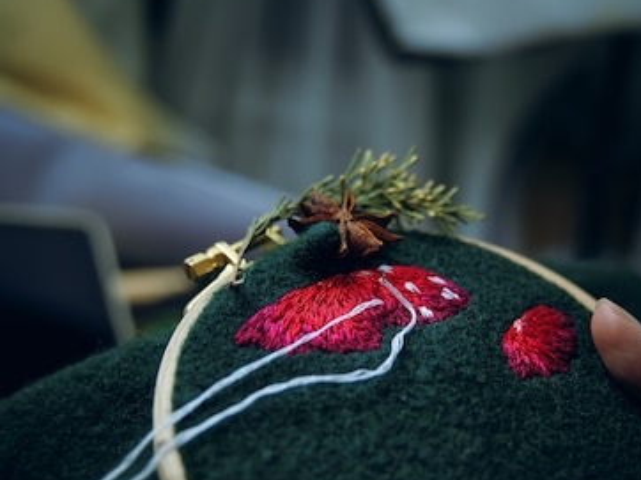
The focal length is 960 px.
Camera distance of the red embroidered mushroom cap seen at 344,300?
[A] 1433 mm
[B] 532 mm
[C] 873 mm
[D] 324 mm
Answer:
D
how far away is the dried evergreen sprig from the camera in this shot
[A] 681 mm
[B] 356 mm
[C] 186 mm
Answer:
B
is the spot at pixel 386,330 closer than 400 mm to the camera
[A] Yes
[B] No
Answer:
A
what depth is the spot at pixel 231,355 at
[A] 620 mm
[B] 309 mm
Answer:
B
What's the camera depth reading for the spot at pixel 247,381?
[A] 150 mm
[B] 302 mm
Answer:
B
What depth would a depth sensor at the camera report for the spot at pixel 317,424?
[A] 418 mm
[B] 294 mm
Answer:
B
